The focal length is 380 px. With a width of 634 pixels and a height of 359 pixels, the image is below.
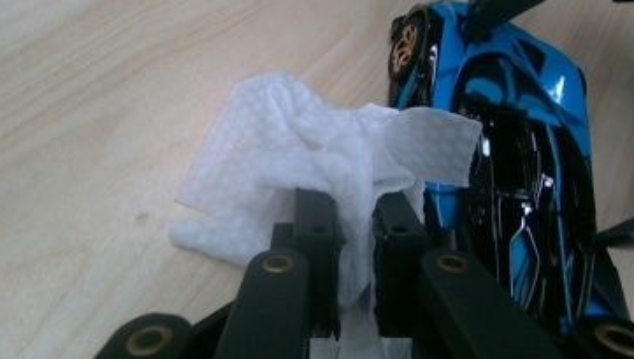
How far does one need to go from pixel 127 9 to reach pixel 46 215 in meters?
0.07

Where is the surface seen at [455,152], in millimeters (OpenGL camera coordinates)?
(32, 6, -90)

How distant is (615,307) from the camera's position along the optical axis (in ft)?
0.32

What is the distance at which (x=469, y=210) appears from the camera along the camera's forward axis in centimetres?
10.0

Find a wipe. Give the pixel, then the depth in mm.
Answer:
(304,153), 94 mm

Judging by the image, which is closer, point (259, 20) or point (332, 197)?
point (332, 197)

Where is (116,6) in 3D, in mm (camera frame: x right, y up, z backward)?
(-63, 54, -117)

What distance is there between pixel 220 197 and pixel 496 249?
70 millimetres

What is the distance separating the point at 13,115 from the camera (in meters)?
0.10

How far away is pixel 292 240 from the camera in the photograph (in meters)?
0.08

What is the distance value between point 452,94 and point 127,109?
96 millimetres

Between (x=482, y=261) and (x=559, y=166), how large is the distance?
3.5cm

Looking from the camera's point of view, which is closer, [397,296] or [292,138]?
[397,296]

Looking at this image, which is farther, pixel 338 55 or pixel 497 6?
pixel 338 55

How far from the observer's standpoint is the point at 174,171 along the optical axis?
106 mm

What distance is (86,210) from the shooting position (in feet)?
0.32

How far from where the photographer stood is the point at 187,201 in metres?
0.10

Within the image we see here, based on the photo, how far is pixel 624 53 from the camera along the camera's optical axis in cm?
19.9
